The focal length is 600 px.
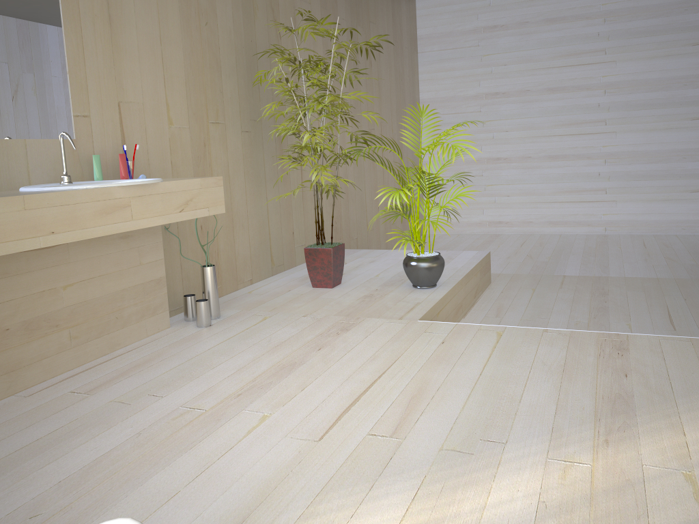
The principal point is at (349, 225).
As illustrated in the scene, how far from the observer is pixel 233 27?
3929 millimetres

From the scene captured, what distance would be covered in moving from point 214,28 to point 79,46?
1.11 metres

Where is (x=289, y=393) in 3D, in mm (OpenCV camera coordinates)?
(-219, 607, 2188)

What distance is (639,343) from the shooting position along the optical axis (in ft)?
8.25

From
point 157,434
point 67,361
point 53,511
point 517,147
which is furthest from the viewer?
point 517,147

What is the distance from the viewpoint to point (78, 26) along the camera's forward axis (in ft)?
9.11

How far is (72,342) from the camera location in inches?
101

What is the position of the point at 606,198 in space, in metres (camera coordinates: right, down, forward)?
(3.02, -0.32, 7.11)

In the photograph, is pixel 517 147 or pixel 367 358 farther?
pixel 517 147

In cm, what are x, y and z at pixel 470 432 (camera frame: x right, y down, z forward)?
(36, 62, 181)

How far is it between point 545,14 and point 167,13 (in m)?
5.19

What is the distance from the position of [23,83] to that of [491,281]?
3704 millimetres

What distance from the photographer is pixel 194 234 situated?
3.55 meters

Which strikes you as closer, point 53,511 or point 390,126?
point 53,511

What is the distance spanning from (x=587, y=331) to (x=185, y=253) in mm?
2173

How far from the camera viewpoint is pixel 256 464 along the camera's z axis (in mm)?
1693

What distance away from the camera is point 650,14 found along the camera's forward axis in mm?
6695

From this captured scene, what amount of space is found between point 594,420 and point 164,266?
2.15 meters

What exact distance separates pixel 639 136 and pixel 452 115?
7.17 ft

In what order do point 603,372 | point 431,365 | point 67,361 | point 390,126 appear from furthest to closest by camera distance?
point 390,126 → point 67,361 → point 431,365 → point 603,372

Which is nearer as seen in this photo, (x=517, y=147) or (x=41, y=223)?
(x=41, y=223)

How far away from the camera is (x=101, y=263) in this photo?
272 cm

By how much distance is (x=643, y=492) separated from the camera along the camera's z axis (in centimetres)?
146
